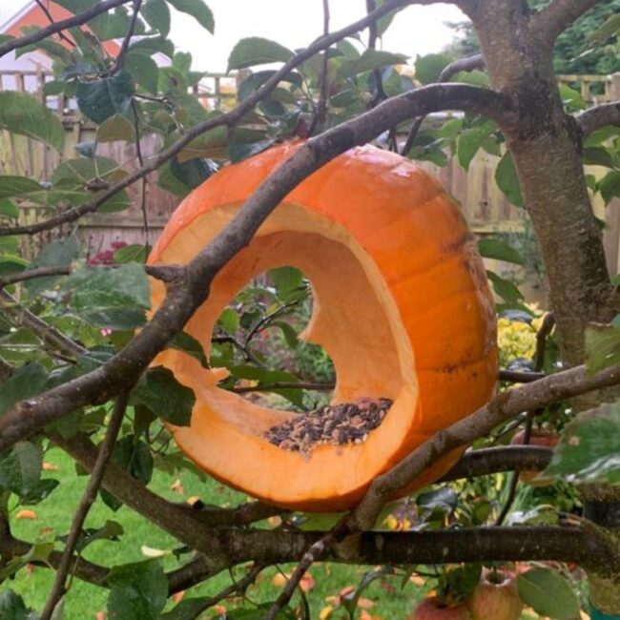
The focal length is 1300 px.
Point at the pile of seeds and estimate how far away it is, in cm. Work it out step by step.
Pixel: (330, 424)
Endpoints: (269, 441), (391, 404)
Span in the image = √((391 − 269)² + (441 − 404)²) = 127 px
Actual span ≈ 10.3 cm
Depth = focal length × actual span / span in the image = 1300 × 10.3 / 127 = 105.4 cm
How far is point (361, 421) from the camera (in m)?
1.04
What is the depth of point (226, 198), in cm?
97.1
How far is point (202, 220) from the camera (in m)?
0.98
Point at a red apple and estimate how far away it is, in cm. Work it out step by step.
Pixel: (535, 441)
Endpoints: (532, 485), (537, 428)
Span in the image = √((537 − 532)² + (485 − 428)²) = 57 px
Actual span ≈ 6.2 cm
Depth = focal length × actual span / span in the image = 1300 × 6.2 / 57 = 141.4 cm
